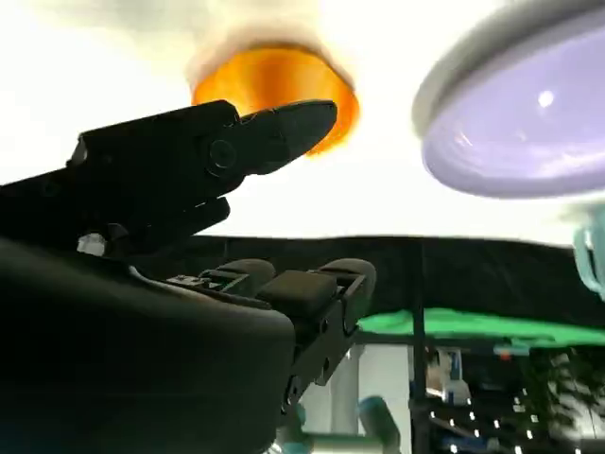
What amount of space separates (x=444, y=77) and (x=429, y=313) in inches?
26.80

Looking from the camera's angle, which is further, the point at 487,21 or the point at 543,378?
the point at 543,378

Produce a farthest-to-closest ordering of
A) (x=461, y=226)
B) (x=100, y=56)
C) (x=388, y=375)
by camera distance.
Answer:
(x=388, y=375)
(x=461, y=226)
(x=100, y=56)

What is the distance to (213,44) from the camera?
0.196m

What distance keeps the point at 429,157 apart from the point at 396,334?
78.4cm

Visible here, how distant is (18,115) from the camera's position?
0.261 meters

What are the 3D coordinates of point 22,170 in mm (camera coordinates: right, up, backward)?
(-264, 56, -346)

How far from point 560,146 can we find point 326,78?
190 millimetres

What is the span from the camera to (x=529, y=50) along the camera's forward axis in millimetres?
170

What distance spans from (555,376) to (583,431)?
0.523 m

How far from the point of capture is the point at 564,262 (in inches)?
32.75

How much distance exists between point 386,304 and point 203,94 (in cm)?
70.4

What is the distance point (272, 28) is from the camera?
18.6cm

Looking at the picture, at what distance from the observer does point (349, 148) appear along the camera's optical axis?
299 millimetres

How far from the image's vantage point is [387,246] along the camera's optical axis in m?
0.875

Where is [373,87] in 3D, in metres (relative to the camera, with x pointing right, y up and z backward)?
(0.044, 0.088, -0.227)

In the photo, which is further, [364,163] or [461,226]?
[461,226]

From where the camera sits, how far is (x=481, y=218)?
44.4 cm

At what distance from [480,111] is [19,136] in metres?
0.341

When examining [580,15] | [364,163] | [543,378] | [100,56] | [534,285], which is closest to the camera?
[580,15]

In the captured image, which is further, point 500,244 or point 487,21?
point 500,244

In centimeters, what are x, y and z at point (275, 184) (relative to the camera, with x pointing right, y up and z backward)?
(-2.7, 4.5, -37.0)

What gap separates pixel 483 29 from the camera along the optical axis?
181 millimetres
